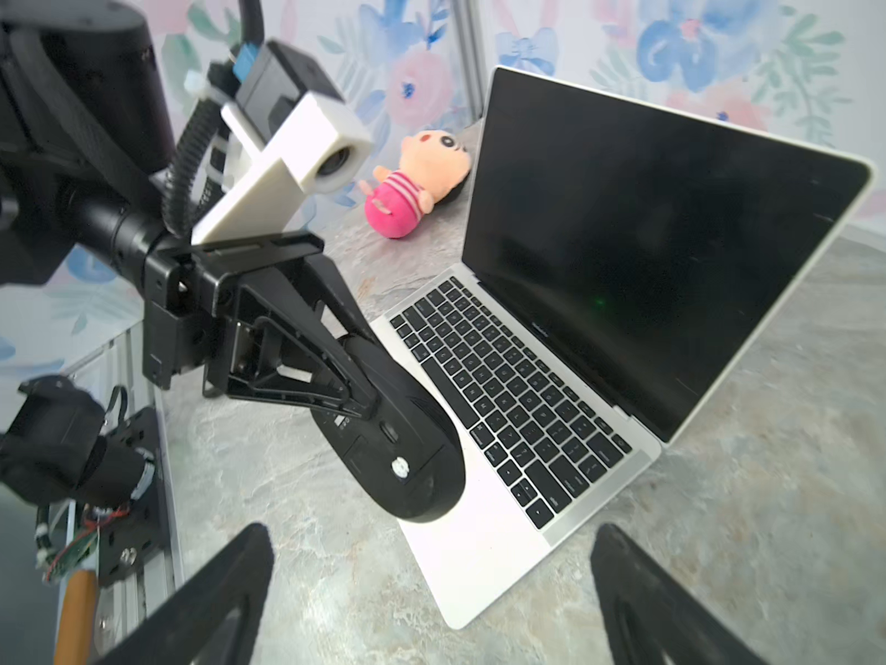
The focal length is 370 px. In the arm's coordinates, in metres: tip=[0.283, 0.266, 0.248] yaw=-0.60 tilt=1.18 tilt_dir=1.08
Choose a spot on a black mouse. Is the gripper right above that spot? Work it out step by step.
Black mouse: pixel (392, 455)
Spot straight below the gripper: (516, 629)
Error right in the image ≈ -0.037 m
Error up in the image ≈ 0.050 m
Image right, in the arm's axes = (cos(yaw), sin(yaw)) = (cos(-0.60), sin(-0.60)) = (0.825, -0.565)
Image up, in the arm's axes = (-sin(yaw), cos(yaw)) = (0.565, 0.825)
Move = error right * image right + error up * image up = -0.037 * (0.825, -0.565) + 0.050 * (0.565, 0.825) = (-0.002, 0.062) m
New position = tip + move = (0.283, 0.266) + (-0.002, 0.062) = (0.281, 0.328) m
Distance to move = sqrt((-0.002)^2 + 0.062^2) = 0.062 m
Lined up (within 0.02 m)? 0.062 >= 0.02, so no
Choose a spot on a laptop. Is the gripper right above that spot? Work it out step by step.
Laptop: pixel (480, 536)
Spot straight below the gripper: (516, 629)
Error right in the image ≈ -0.022 m
Error up in the image ≈ 0.057 m
Image right, in the arm's axes = (cos(yaw), sin(yaw)) = (cos(-0.60), sin(-0.60)) = (0.825, -0.565)
Image up, in the arm's axes = (-sin(yaw), cos(yaw)) = (0.565, 0.825)
Move = error right * image right + error up * image up = -0.022 * (0.825, -0.565) + 0.057 * (0.565, 0.825) = (0.014, 0.059) m
New position = tip + move = (0.283, 0.266) + (0.014, 0.059) = (0.297, 0.325) m
Distance to move = sqrt(0.014^2 + 0.059^2) = 0.061 m
Lined up (within 0.02 m)? 0.061 >= 0.02, so no
